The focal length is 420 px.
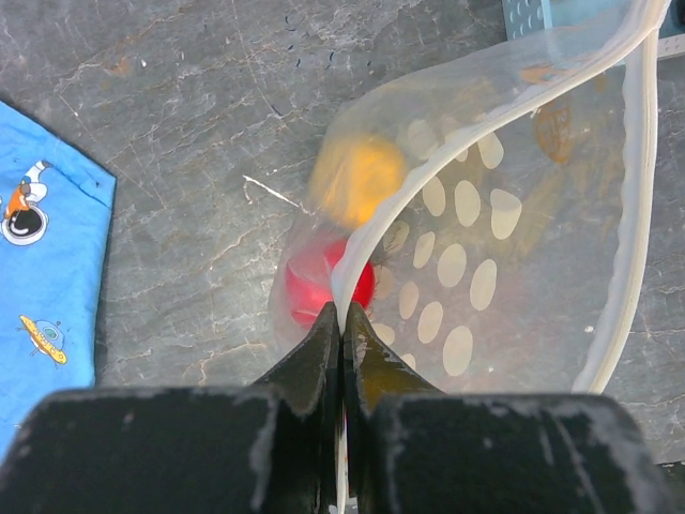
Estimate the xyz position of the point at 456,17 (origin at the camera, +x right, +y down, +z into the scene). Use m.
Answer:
(0.088, -0.195, 0.338)

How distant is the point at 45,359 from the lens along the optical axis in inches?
14.62

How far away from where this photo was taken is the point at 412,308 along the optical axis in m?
0.274

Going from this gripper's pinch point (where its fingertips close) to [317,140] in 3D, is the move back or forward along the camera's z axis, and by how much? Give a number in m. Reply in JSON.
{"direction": "forward", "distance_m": 0.206}

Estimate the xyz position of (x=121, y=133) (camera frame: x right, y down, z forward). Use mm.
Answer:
(-194, -104, 352)

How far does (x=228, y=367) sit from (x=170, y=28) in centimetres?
29.6

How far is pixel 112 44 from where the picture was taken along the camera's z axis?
340 millimetres

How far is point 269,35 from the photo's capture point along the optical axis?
34.0 cm

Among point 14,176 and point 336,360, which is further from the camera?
point 14,176

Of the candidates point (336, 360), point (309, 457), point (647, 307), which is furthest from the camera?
point (647, 307)

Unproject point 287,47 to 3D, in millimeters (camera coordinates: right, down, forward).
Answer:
(-51, -171, 341)

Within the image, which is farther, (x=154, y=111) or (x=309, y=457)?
(x=154, y=111)

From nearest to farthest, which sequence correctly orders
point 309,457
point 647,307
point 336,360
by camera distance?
point 309,457 < point 336,360 < point 647,307

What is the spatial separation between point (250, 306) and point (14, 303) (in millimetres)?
202

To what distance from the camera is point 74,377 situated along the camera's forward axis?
369 mm

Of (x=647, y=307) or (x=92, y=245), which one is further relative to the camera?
(x=647, y=307)

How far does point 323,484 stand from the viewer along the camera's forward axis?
0.062 metres

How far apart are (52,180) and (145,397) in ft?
1.307

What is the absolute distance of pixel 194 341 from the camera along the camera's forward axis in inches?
15.09

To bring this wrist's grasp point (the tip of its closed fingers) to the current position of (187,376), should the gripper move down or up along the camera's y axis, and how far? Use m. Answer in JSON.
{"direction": "down", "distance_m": 0.093}

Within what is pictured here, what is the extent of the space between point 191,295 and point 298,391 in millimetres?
329

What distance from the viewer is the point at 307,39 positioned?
0.340 m

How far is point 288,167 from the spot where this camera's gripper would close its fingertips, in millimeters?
234

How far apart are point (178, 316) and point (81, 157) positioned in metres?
0.158

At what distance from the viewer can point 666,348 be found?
1.272ft

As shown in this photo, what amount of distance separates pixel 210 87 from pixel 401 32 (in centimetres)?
16.5

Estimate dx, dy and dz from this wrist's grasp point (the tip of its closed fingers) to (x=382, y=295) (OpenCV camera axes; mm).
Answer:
(24, 6, 125)
